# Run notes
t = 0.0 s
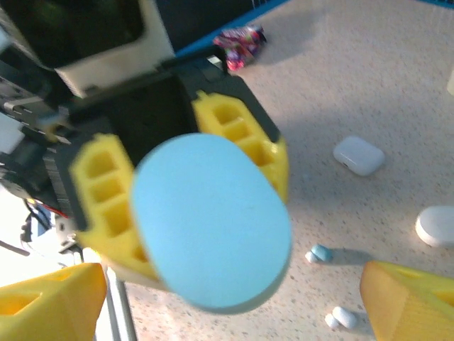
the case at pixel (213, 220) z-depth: 7.8 cm.
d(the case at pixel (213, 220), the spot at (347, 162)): 32.5 cm.
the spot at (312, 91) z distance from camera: 47.7 cm.
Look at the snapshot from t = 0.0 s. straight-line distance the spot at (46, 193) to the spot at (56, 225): 7.5 cm.
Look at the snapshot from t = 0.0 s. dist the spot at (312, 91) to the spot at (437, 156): 21.3 cm.
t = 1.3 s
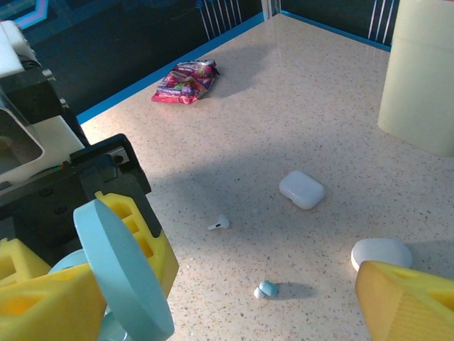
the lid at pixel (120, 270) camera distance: 8.4 cm.
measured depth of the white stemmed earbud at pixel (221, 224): 38.7 cm.
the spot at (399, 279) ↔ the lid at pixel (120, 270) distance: 7.9 cm.
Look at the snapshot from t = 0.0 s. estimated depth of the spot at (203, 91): 12.1 cm.
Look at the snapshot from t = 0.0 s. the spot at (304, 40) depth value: 57.5 cm.
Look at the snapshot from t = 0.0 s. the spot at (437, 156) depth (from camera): 34.4 cm.
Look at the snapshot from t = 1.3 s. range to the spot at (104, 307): 9.1 cm.
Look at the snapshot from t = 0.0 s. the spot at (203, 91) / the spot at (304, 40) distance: 54.1 cm.
